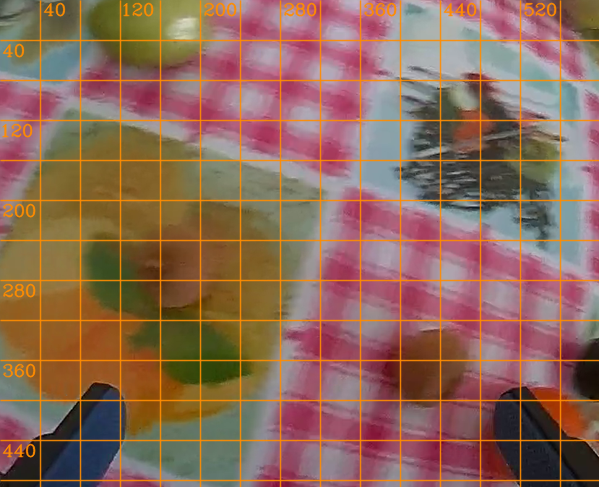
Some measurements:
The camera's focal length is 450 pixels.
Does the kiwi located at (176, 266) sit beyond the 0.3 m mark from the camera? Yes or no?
No
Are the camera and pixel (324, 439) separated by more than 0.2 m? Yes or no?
No
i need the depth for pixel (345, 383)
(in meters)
It's 0.147 m away.
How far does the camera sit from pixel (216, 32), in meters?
About 0.183 m.
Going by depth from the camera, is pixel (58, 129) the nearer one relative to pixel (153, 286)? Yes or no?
No
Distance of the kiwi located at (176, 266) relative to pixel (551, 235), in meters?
Best guess: 0.160 m.
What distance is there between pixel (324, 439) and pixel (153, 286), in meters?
Close to 0.075 m.
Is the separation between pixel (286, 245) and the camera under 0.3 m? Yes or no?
Yes
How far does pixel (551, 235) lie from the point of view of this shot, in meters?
That's 0.179 m.
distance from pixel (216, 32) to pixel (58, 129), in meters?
The distance is about 0.081 m.
